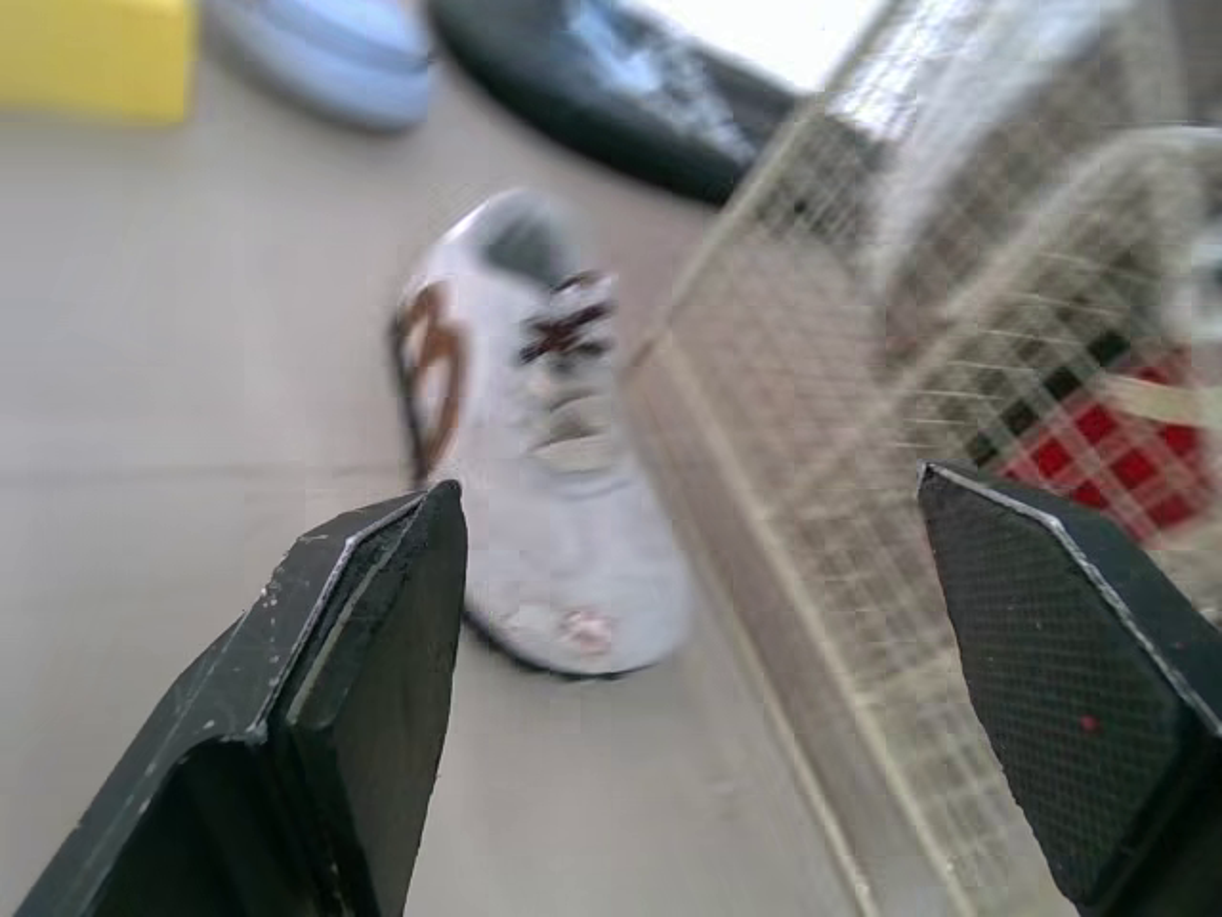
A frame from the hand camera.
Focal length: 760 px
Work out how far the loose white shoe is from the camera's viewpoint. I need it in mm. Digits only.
251
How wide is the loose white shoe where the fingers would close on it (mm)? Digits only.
74
